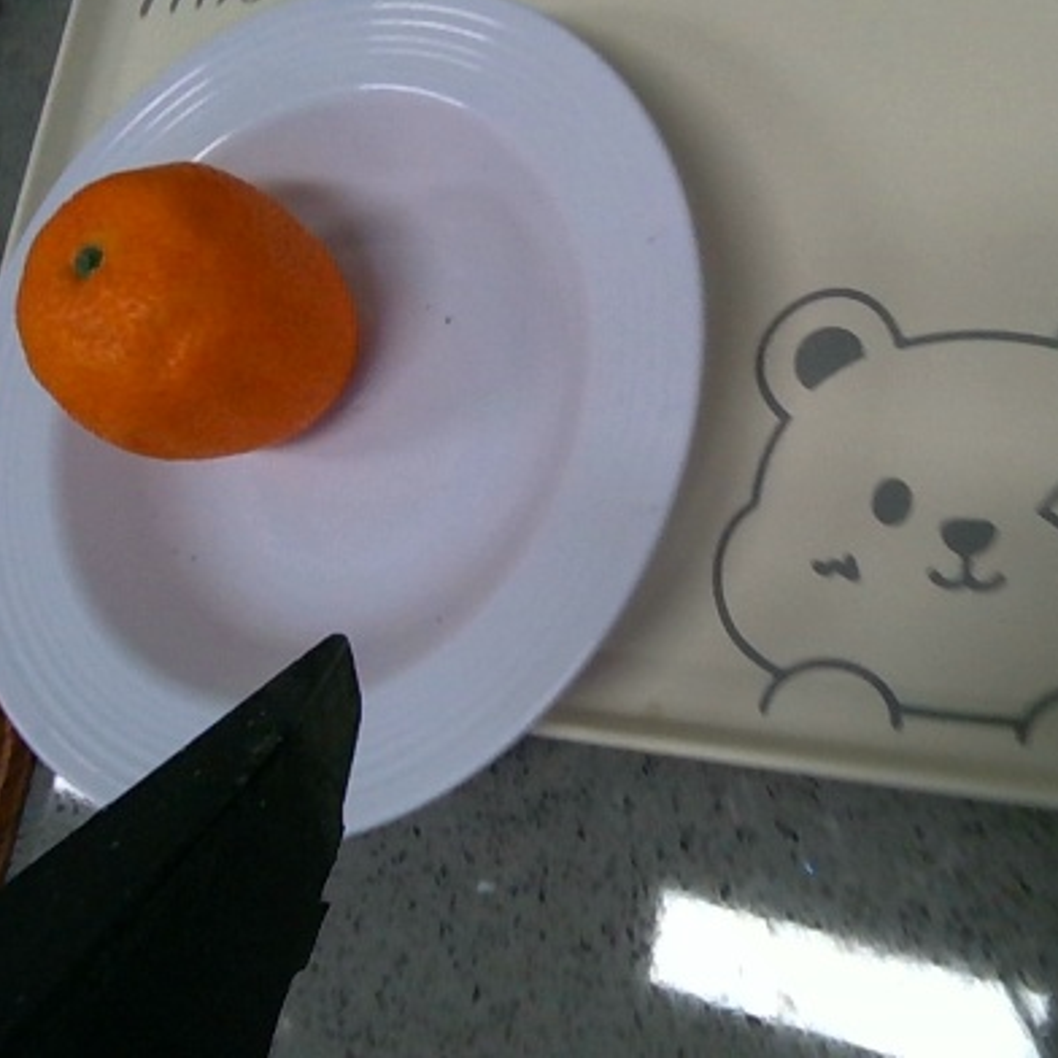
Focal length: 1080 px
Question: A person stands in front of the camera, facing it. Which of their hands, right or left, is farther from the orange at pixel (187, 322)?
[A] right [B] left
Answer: B

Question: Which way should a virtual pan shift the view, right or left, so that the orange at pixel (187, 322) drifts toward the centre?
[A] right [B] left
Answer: B

